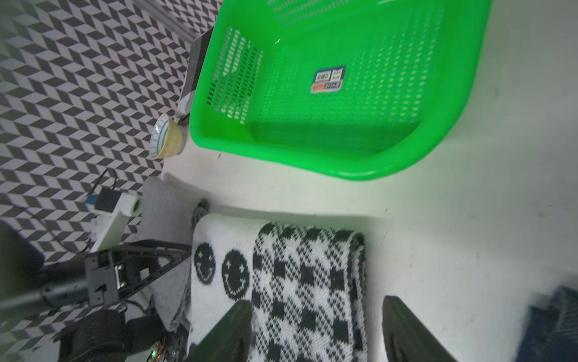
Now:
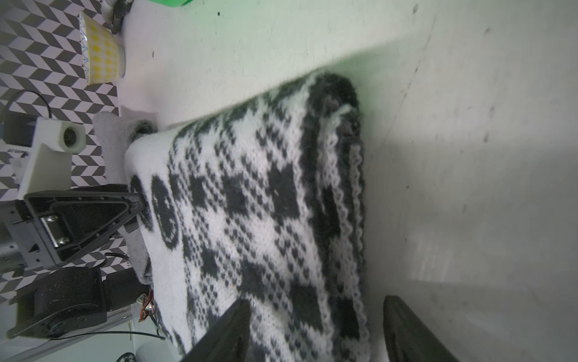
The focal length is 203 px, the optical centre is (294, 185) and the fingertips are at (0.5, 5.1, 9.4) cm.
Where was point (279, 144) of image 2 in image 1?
[337, 260]
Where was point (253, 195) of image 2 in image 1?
[319, 277]
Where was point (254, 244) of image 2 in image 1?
[313, 300]
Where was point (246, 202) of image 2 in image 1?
[314, 279]
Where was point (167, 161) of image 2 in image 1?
[253, 245]
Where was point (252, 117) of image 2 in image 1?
[321, 243]
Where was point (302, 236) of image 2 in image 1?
[344, 298]
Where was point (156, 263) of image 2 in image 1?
[203, 310]
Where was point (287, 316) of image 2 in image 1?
[329, 338]
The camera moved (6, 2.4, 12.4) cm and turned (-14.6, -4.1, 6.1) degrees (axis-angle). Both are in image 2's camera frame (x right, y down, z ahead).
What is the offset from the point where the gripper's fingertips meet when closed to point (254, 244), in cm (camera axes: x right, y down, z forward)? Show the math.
In image 1: (313, 300)
Lens distortion: small
Without the rotation = (313, 300) rotated by (14.6, 4.1, -6.1) degrees = (334, 237)
Shift in x = 334 - 254 = 80 px
Pixels from centre = 334 - 294 = 40 px
Depth = (focal length * move right - pixels from centre * move ahead) / shift = (203 * 6 - 40 * 12.4) / 80 = (1218 - 496) / 80 = 722 / 80 = 9.0 cm
Right of the camera = (x - centre x) * depth / focal length = (254 - 294) * 9.0 / 203 = -1.8 cm
Down from the camera = (y - centre y) * depth / focal length = (244 - 185) * 9.0 / 203 = 2.6 cm
From the fingertips = (right, down, depth) - fingertips = (-1.8, 2.6, 9.0) - (0.5, 5.1, 9.4) = (-2.3, -2.5, -0.4) cm
Would closing now pinch that exact spot? no
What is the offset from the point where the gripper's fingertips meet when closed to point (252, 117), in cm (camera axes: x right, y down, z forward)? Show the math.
In image 1: (321, 243)
Lens distortion: small
Without the rotation = (321, 243) rotated by (14.6, 4.1, -6.1) degrees = (338, 186)
Shift in x = 338 - 252 = 86 px
Pixels from centre = 338 - 294 = 44 px
Depth = (focal length * move right - pixels from centre * move ahead) / shift = (203 * 6 - 44 * 12.4) / 86 = (1218 - 545.6) / 86 = 672.4 / 86 = 7.8 cm
Right of the camera ~ -1.6 cm
Down from the camera ~ -2.4 cm
From the fingertips = (right, down, depth) - fingertips = (-1.6, -2.4, 7.8) - (0.5, 5.1, 9.4) = (-2.1, -7.5, -1.6) cm
Would closing now pinch that exact spot? no
